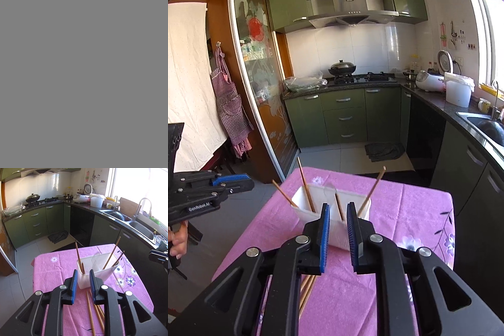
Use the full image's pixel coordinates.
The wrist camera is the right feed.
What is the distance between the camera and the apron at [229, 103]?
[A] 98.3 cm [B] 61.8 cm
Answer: A
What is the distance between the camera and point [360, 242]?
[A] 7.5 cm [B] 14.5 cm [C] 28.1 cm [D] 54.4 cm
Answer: A
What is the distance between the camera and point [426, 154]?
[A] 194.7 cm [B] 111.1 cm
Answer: B
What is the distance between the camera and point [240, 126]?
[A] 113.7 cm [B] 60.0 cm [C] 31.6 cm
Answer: A
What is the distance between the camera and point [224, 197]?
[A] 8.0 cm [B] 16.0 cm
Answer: B
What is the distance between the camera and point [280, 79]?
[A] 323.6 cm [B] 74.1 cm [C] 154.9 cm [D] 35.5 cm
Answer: C
